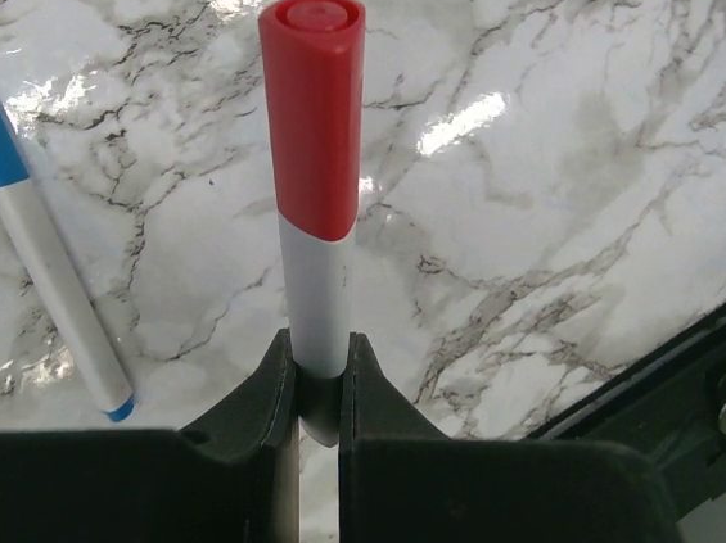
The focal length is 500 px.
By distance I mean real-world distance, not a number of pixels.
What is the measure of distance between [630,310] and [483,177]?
0.12 metres

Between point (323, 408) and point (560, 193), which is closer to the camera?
point (323, 408)

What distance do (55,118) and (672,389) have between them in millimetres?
343

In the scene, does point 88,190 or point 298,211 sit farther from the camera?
point 88,190

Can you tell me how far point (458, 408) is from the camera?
253mm

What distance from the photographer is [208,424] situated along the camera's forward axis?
0.08 metres

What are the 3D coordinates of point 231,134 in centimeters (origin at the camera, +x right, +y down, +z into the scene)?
(-4.6, -4.9, 17.8)

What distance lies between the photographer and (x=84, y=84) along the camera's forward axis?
158 millimetres

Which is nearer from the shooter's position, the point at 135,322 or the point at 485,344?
the point at 135,322

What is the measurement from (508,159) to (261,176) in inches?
4.16

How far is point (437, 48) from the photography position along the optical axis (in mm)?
193

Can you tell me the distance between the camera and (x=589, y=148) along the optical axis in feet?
0.76

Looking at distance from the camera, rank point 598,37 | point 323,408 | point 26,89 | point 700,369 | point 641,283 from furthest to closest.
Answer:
point 700,369
point 641,283
point 598,37
point 26,89
point 323,408

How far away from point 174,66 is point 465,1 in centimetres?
11.0

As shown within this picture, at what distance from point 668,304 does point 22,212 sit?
30.7 centimetres

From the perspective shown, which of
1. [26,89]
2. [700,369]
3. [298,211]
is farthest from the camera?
[700,369]

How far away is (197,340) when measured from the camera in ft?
0.65

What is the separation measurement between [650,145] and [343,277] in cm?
21.5

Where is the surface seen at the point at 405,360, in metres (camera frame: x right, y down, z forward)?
(0.019, 0.041, 0.233)

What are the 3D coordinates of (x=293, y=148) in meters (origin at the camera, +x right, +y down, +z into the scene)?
(-0.009, -0.016, 0.066)

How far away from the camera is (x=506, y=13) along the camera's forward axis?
198 mm

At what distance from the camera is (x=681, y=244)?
269 millimetres

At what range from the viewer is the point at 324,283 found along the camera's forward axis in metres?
0.09
